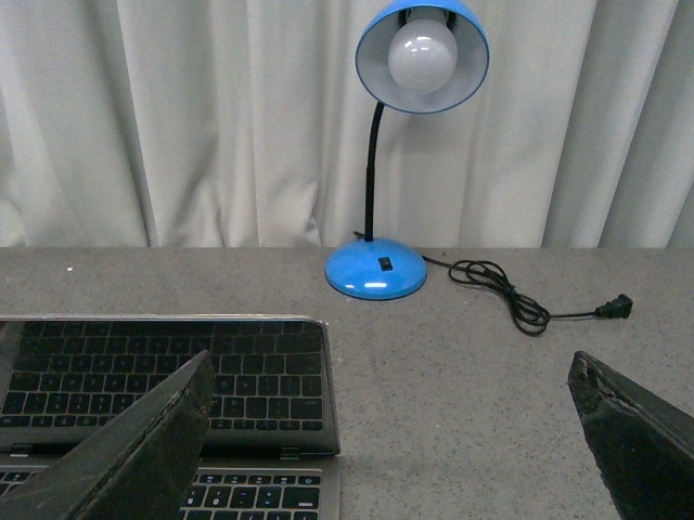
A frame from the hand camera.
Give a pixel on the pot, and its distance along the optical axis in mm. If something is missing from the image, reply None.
None

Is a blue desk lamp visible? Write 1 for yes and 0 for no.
1

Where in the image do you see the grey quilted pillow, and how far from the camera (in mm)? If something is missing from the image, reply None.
None

